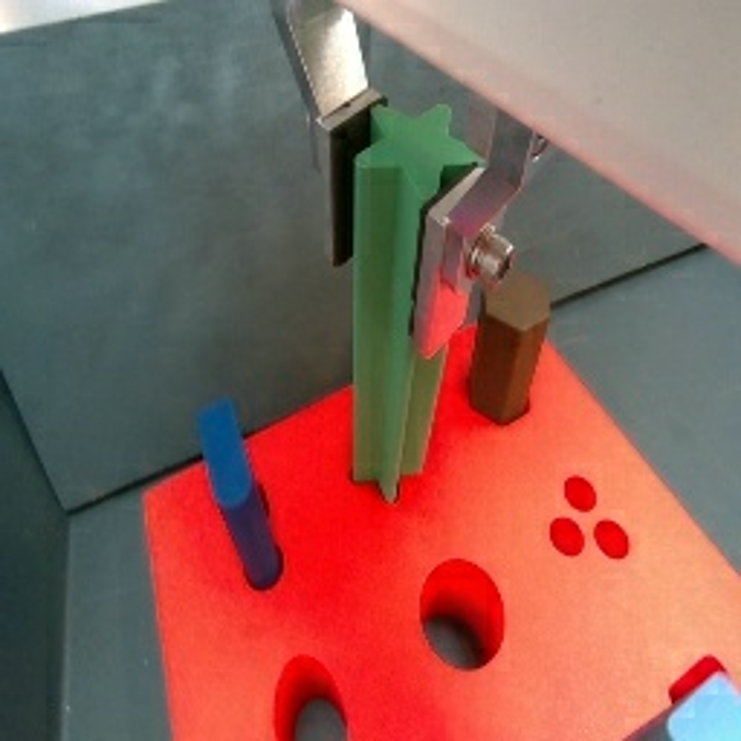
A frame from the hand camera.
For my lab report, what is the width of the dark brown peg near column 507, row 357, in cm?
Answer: About 3.1 cm, judging by the image.
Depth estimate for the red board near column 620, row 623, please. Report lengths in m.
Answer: I'd estimate 0.186 m.
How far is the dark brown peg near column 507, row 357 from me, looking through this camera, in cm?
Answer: Around 21.3 cm.
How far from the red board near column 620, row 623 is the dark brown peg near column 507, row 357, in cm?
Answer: Close to 9.6 cm.
